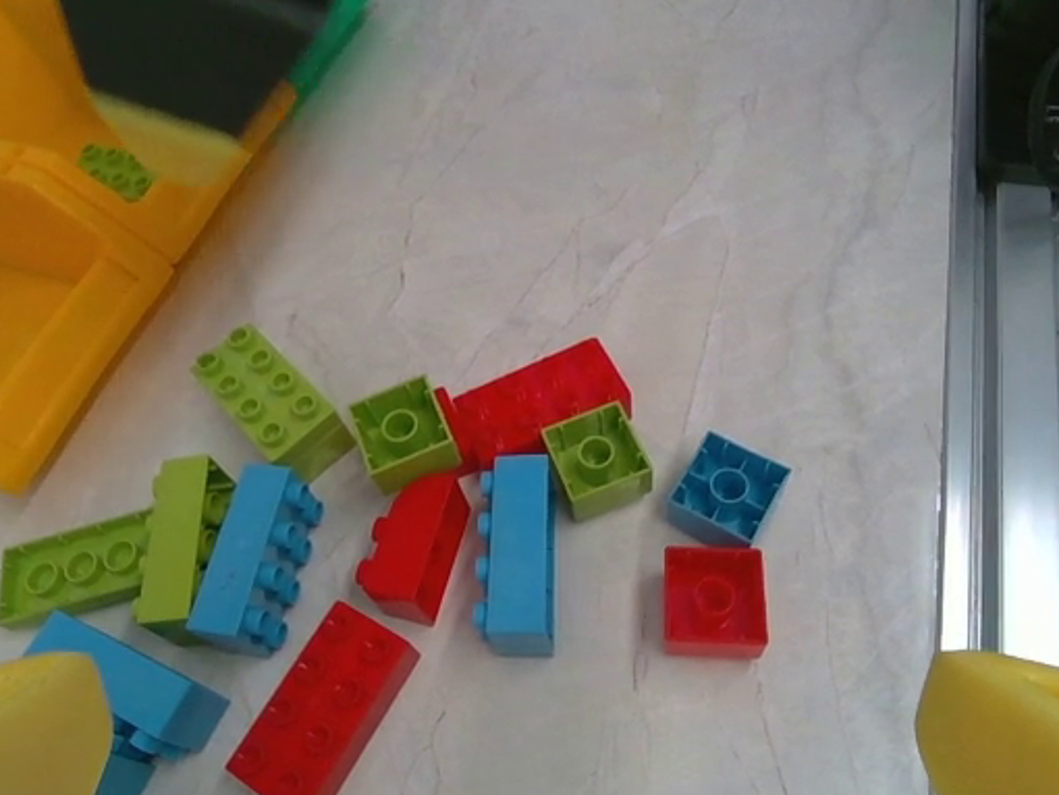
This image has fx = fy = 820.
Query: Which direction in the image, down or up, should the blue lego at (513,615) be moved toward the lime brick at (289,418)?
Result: Up
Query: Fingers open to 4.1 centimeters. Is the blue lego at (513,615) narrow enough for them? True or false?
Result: True
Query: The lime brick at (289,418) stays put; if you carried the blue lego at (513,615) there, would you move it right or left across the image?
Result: Left
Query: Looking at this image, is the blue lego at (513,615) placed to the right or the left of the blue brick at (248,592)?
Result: Right
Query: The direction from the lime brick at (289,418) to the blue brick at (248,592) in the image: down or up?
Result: Down
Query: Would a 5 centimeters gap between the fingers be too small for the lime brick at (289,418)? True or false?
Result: False
